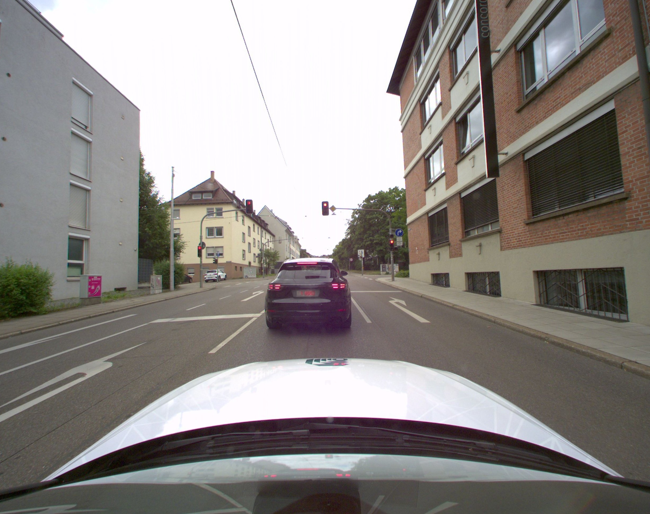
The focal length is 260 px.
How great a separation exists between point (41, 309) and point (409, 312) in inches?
507

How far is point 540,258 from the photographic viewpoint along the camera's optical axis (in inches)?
306

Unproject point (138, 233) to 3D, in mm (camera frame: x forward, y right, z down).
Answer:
(18447, -13395, -1685)

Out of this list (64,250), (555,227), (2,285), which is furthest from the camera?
(64,250)

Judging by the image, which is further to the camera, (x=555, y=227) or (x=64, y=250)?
(x=64, y=250)

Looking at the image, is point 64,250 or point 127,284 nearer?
point 64,250

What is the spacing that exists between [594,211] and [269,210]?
6766 centimetres

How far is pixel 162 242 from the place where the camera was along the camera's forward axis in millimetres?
19858

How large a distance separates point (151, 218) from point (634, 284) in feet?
79.2

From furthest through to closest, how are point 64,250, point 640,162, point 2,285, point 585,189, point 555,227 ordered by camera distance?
point 64,250, point 2,285, point 555,227, point 585,189, point 640,162

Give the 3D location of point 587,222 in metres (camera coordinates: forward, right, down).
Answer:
(6.40, 6.43, -0.82)

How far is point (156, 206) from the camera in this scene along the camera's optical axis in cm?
2069

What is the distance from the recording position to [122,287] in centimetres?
1635

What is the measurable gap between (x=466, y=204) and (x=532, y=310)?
6.34 m

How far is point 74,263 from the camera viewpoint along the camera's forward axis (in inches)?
530

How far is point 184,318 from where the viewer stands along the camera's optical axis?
25.5 feet

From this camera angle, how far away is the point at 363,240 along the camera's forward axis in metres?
46.4

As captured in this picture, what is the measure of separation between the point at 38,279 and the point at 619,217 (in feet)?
55.9

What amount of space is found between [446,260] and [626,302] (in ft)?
27.0

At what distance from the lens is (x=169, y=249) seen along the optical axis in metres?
20.6

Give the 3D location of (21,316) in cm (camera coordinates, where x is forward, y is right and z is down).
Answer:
(868, -1035, 200)

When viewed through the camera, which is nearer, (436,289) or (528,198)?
(528,198)

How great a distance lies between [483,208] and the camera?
10766 mm
